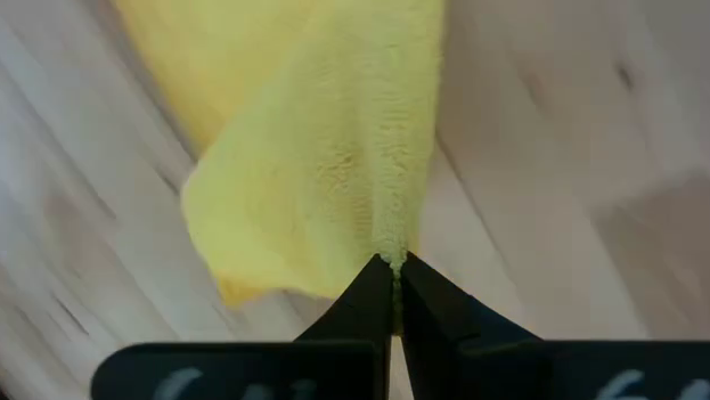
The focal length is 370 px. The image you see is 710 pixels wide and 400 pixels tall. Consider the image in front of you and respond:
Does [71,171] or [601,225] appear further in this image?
[71,171]

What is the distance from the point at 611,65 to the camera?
145mm

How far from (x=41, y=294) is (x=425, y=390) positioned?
32.9 centimetres

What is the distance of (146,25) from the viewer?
195mm

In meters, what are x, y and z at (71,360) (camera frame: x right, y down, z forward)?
(-0.228, 0.129, 0.293)

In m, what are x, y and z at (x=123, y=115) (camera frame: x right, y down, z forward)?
(-0.135, -0.049, 0.214)

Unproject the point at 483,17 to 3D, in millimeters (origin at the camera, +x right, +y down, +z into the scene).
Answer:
(53, -75, 152)

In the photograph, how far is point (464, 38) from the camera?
0.157 meters

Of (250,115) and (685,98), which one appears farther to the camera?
(250,115)

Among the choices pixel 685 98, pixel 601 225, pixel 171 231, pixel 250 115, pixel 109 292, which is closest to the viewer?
pixel 685 98

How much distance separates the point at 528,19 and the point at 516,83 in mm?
25

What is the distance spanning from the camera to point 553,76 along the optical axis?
0.497 ft

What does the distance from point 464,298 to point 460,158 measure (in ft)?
0.352

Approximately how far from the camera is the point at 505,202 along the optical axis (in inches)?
6.71

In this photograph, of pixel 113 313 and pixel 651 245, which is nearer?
pixel 651 245

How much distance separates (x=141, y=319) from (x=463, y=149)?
244mm

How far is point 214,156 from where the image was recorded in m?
0.200

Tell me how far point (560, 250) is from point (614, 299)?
0.034m

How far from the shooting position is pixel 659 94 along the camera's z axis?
0.471 ft

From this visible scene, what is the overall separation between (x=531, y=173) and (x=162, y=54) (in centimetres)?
19.6

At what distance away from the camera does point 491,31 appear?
153mm

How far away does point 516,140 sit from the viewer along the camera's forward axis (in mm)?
162

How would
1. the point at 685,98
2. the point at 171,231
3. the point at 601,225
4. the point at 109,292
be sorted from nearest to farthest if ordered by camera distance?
the point at 685,98 < the point at 601,225 < the point at 171,231 < the point at 109,292
